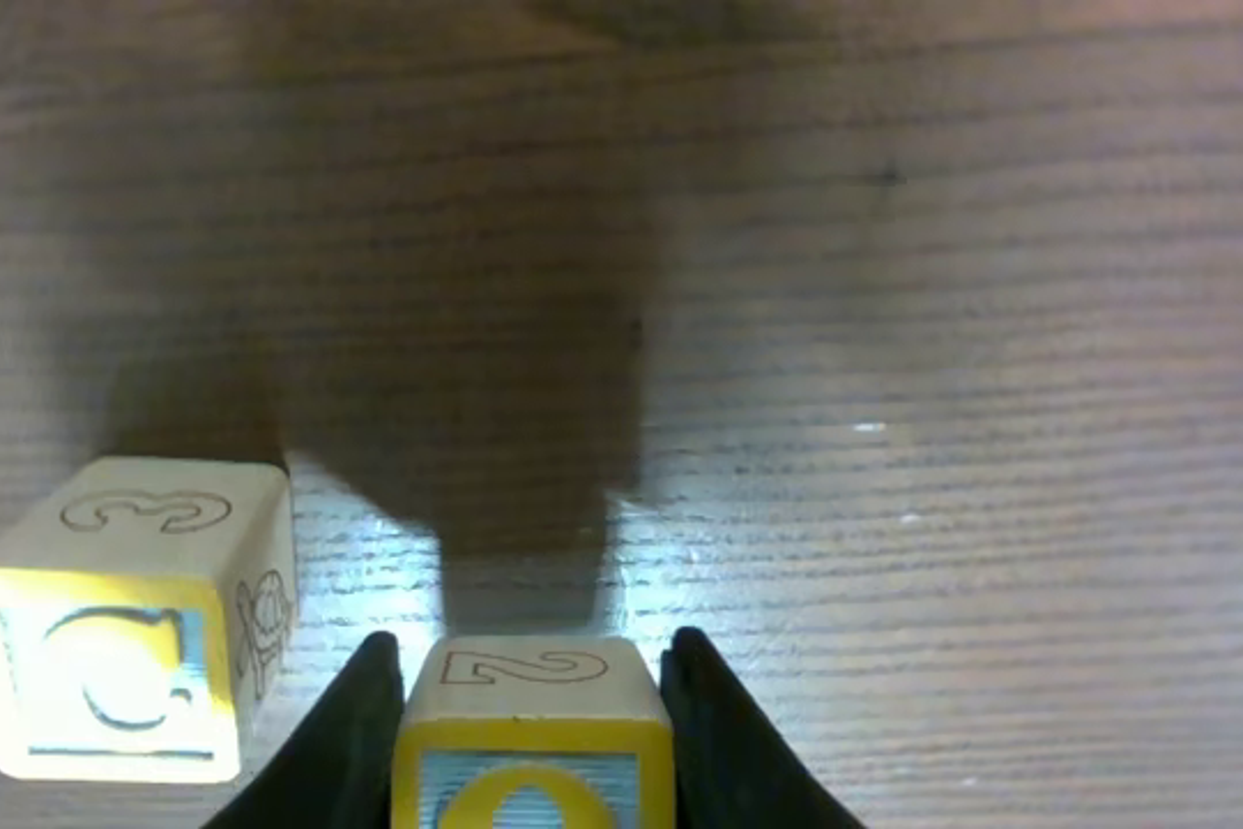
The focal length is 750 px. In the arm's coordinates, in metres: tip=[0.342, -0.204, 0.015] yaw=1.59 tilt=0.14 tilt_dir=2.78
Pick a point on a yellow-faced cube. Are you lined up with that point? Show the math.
Yellow-faced cube: pixel (130, 595)
Going straight down, the gripper lands at: (509, 680)
Error right in the image ≈ -0.043 m
Error up in the image ≈ 0.016 m
Image right, in the arm's axes = (cos(yaw), sin(yaw)) = (cos(1.59), sin(1.59)) = (-0.019, 1.000)
Image up, in the arm's axes = (-sin(yaw), cos(yaw)) = (-1.000, -0.019)
Move = error right × image right + error up × image up = -0.043 × (-0.019, 1.000) + 0.016 × (-1.000, -0.019) = (-0.015, -0.043) m
New position = tip + move = (0.342, -0.204) + (-0.015, -0.043) = (0.327, -0.247) m
Length of the move = √((-0.015)² + (-0.043)²) = 0.046 m
Lined up (within 0.02 m)? 0.046 ≥ 0.02, so no
